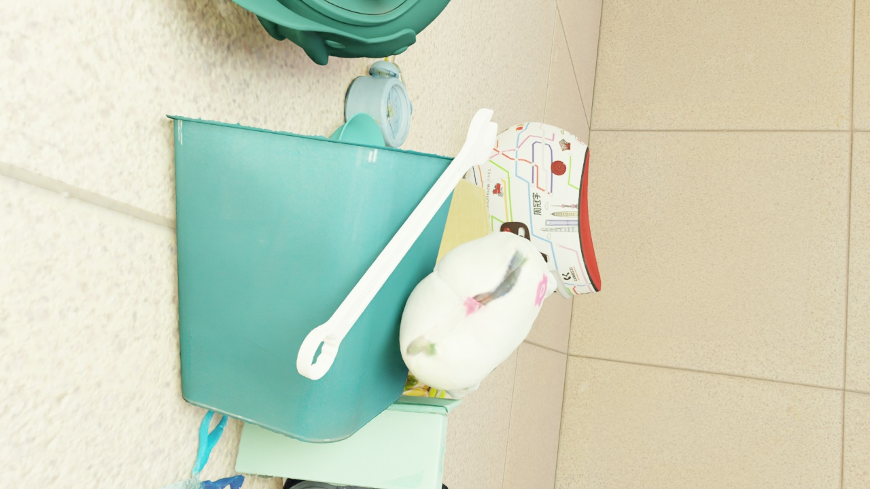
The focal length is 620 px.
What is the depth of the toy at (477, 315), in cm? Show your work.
Endpoints: (409, 373), (536, 247)
Actual size ≈ 14.6 cm
Apparent size = √((536 − 409)² + (373 − 247)²) = 179 px
Distance from the camera = focal length × actual size / apparent size = 620 × 14.6 / 179 = 50.6 cm
